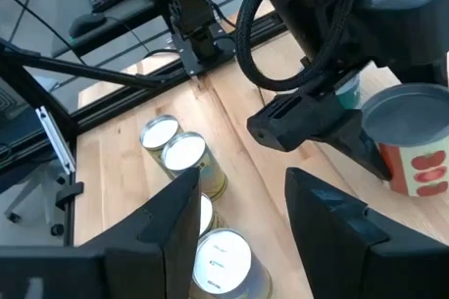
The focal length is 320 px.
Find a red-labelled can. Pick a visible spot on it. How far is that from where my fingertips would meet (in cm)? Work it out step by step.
Where the fingertips would meet: pixel (247, 179), depth ≈ 10.9 cm
Red-labelled can: pixel (414, 113), depth ≈ 23.1 cm
Forward = object depth − fingertip depth = 23.1 − 10.9 = 12.2 cm
Right of the fingertips ≈ 13.4 cm
Down from the fingertips ≈ -2.8 cm
Total distance = √(forward² + right² + down²) = √(12.2² + 13.4² + (-2.8)²) = 18.3 cm
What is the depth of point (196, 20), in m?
0.65
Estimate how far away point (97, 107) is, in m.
0.77
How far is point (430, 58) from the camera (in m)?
0.17
